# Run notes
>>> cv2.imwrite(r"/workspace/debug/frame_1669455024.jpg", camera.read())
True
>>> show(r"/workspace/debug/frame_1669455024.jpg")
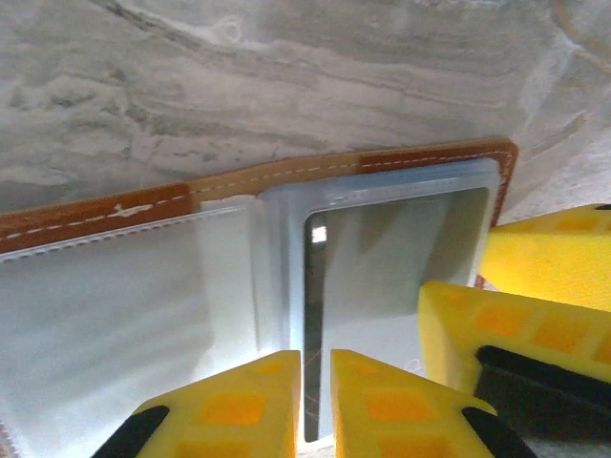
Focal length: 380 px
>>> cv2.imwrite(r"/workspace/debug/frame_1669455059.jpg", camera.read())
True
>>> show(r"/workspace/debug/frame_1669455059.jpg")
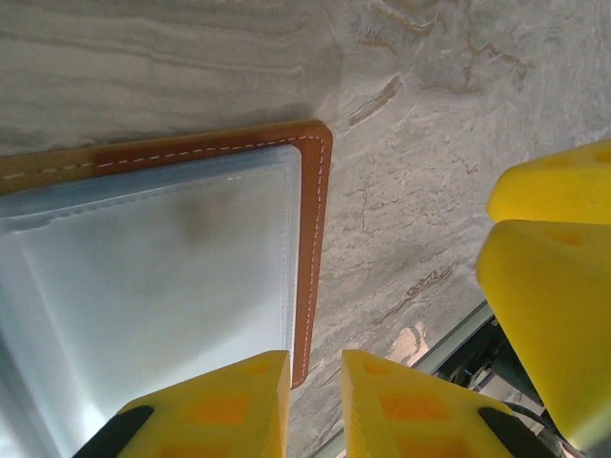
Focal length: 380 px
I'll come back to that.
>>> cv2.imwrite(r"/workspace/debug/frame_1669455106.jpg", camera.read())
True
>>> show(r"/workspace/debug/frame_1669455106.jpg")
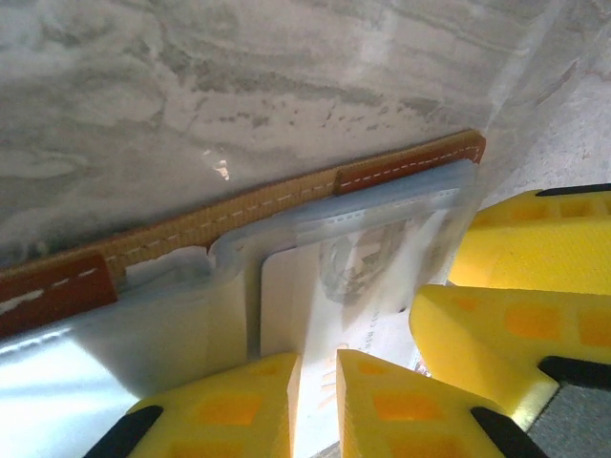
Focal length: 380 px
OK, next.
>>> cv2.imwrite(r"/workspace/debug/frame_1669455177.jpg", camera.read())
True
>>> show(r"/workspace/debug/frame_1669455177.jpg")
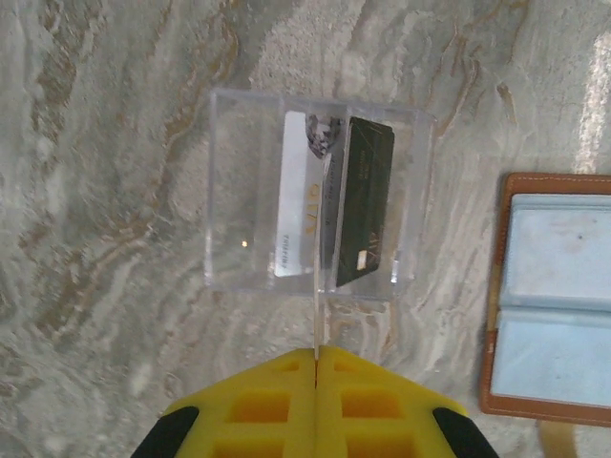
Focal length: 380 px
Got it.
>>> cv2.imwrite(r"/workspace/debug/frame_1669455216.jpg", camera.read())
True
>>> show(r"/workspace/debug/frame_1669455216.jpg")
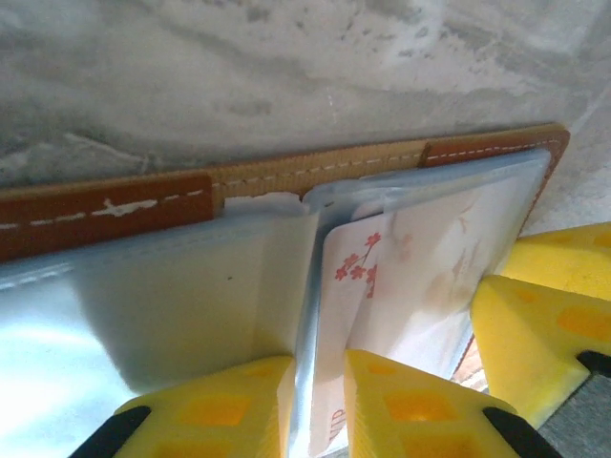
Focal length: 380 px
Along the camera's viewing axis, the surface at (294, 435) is 4 inches out.
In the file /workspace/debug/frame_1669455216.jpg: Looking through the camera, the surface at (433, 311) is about 4 inches away.
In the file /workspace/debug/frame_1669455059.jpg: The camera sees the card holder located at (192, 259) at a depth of 4 inches.
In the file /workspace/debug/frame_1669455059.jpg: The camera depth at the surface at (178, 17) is 3 inches.
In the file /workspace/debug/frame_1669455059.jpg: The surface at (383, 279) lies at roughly 7 inches from the camera.
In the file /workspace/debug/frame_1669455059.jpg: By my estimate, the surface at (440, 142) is 6 inches from the camera.
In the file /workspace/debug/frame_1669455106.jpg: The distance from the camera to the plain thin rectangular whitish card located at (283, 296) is 3 inches.
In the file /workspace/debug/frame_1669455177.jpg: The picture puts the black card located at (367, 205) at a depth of 9 inches.
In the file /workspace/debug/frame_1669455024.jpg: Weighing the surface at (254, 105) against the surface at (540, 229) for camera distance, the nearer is the surface at (254, 105).
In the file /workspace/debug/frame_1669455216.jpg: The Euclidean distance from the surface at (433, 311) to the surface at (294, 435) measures 2 inches.
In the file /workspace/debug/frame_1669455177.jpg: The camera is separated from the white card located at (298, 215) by 8 inches.
